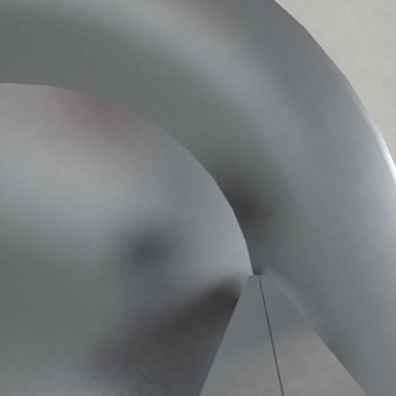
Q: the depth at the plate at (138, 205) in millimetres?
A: I'd estimate 96 mm.
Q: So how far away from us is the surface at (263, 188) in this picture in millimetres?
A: Roughly 98 mm from the viewpoint.
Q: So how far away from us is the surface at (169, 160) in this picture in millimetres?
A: Looks like 100 mm.
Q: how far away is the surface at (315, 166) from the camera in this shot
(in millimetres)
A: The surface at (315, 166) sits about 96 mm away.
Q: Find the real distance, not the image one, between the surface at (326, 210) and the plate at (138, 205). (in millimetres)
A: Somewhere around 62 mm.
